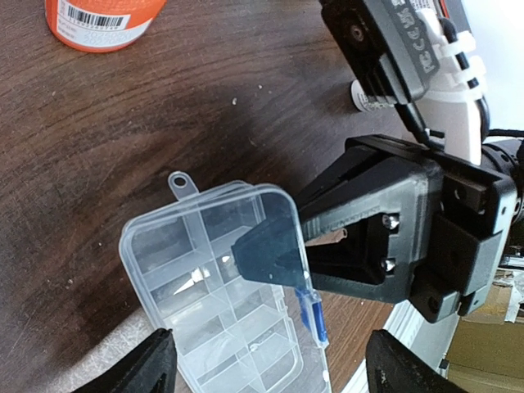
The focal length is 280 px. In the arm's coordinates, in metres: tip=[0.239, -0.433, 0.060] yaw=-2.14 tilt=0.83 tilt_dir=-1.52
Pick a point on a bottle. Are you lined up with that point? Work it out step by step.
Bottle: pixel (97, 26)
Where the gripper would land if lowered straight down: (210, 312)
Error right in the picture ~ -0.064 m
Error up in the picture ~ 0.116 m
Picture right, in the arm's axes = (cos(yaw), sin(yaw)) = (cos(-2.14), sin(-2.14)) = (-0.539, -0.842)
Picture up, in the arm's axes = (-sin(yaw), cos(yaw)) = (0.842, -0.539)
Move = error right * picture right + error up * picture up = -0.064 * (-0.539, -0.842) + 0.116 * (0.842, -0.539) = (0.132, -0.009) m
Target = tip + move = (0.239, -0.433) + (0.132, -0.009) = (0.371, -0.442) m
Distance to move = sqrt(0.132**2 + (-0.009)**2) = 0.132 m
Lined up (within 0.02 m)? 0.132 >= 0.02, so no
